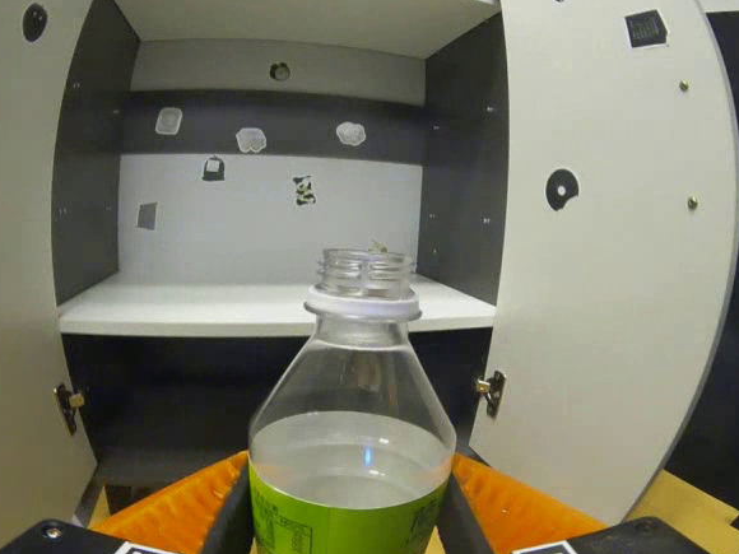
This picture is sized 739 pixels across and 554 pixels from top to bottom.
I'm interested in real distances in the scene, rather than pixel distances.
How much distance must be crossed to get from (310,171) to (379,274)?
536mm

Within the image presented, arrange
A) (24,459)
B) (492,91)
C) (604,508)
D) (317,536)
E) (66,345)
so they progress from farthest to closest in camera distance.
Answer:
(492,91) → (66,345) → (604,508) → (24,459) → (317,536)

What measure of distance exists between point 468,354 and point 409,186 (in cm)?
33.2

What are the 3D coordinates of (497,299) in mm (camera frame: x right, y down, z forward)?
(144, 29, 442)

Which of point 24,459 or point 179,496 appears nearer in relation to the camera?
point 179,496

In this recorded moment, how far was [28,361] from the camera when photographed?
0.768 feet

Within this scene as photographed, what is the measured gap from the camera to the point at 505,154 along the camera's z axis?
42.5cm

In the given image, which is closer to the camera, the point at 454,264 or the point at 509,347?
the point at 509,347

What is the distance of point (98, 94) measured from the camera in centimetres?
37.2

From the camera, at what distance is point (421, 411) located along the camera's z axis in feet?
0.340

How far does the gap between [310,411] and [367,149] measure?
23.04 inches

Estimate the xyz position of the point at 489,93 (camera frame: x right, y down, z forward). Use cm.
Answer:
(15.3, -25.9, 44.6)

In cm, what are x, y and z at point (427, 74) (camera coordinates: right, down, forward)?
(10.4, -39.5, 61.8)

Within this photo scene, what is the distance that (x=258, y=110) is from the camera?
55.5 cm

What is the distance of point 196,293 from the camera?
1.513 ft

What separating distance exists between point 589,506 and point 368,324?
309 millimetres

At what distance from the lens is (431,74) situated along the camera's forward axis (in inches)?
23.75

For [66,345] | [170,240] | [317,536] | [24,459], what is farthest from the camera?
[170,240]

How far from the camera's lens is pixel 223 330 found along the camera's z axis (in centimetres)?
35.5

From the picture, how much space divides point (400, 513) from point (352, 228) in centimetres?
57.2

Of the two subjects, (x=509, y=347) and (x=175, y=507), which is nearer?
(x=175, y=507)

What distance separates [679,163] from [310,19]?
516mm

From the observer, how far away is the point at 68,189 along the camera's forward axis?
336mm
